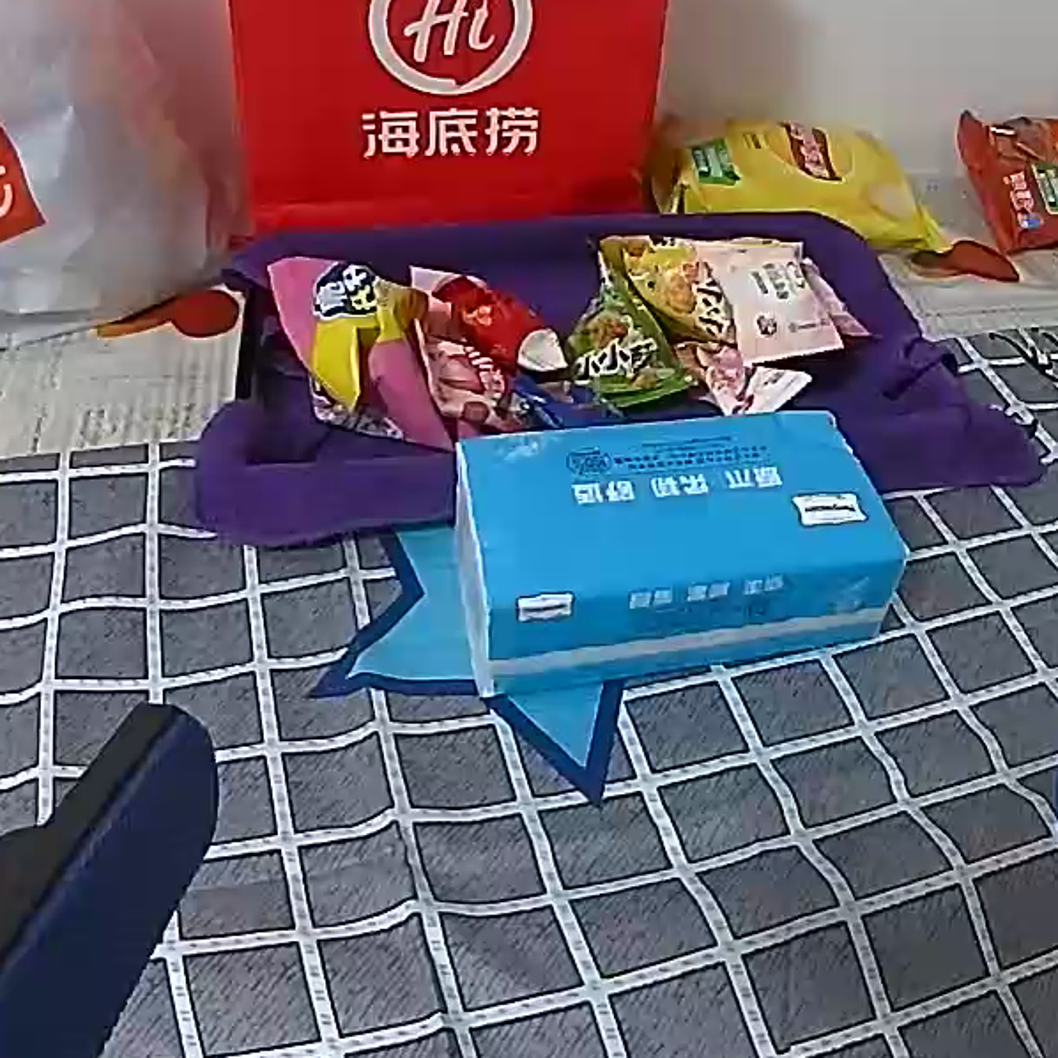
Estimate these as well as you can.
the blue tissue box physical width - 9.2 centimetres
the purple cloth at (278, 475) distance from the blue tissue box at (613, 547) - 14.1 centimetres
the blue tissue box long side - 15.7 centimetres
